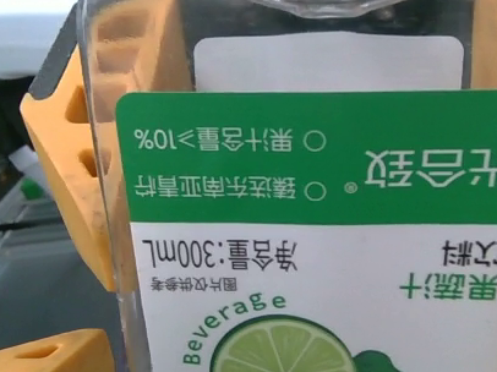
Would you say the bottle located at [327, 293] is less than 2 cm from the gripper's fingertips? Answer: no
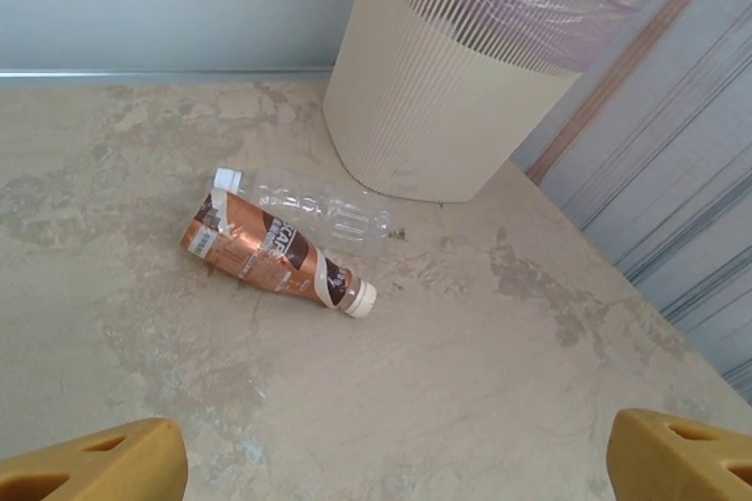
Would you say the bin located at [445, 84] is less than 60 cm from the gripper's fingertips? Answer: yes
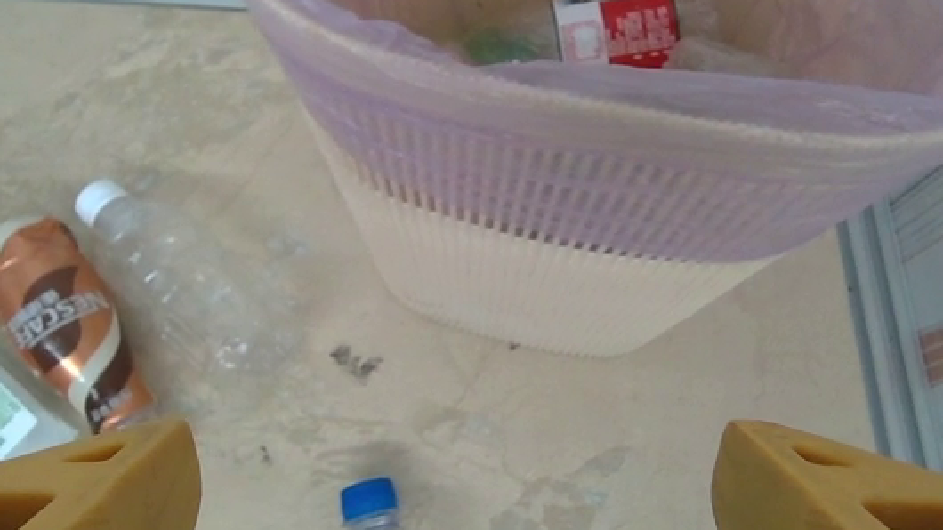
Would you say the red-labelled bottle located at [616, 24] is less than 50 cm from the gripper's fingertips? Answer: yes
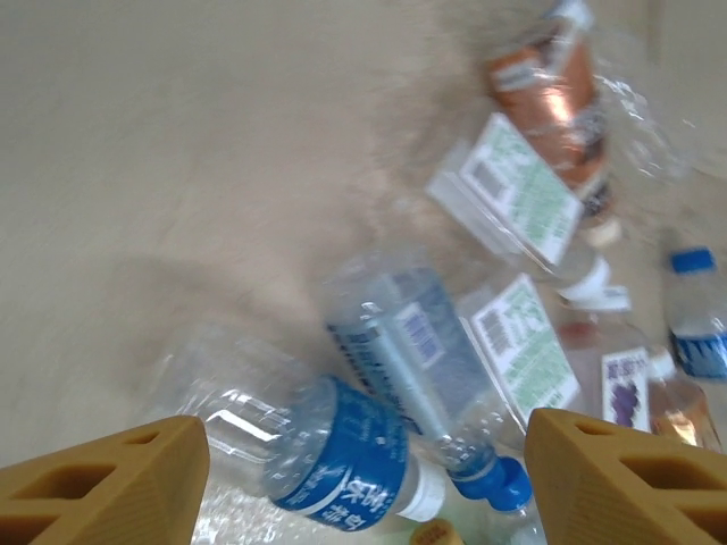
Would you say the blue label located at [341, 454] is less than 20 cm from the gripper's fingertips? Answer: yes
